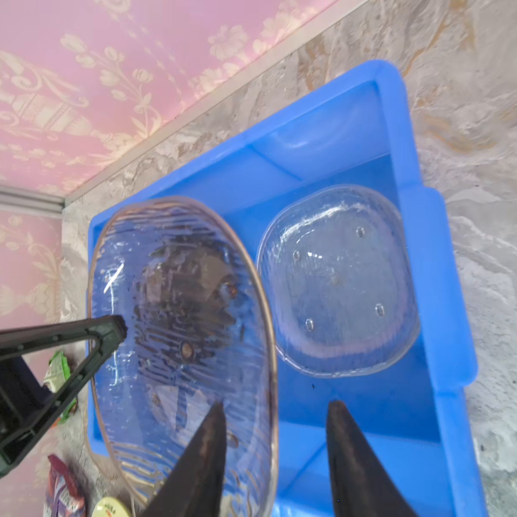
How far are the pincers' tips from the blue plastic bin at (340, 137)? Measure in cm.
Distance from the fingertips to the blue plastic bin: 18.7 cm.

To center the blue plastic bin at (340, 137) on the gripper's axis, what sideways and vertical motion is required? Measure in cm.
Shift 5.2 cm to the right and 6.1 cm up.

